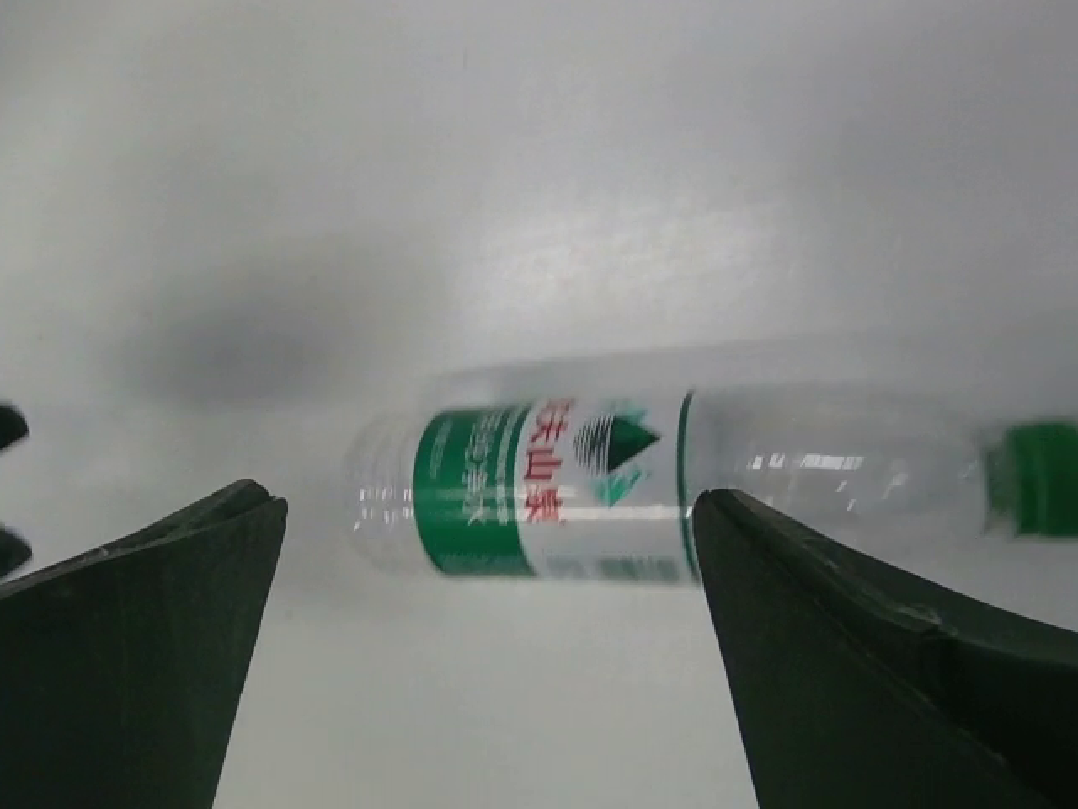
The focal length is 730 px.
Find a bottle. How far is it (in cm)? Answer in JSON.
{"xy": [546, 487], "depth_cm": 22.6}
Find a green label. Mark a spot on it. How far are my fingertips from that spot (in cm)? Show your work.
Where the fingertips would meet: pixel (486, 490), depth: about 14.9 cm
Green label: pixel (465, 455), depth: about 24.1 cm
Forward = object depth - fingertip depth = 24.1 - 14.9 = 9.2 cm
Right of the fingertips: about -0.8 cm
Down from the fingertips: about 0.0 cm
Straight-line distance = sqrt(forward^2 + right^2 + down^2) = sqrt(9.2^2 + (-0.8)^2 + 0.0^2) = 9.2 cm
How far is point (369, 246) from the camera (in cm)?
31.3
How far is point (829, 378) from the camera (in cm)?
24.5
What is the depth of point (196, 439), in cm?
37.0
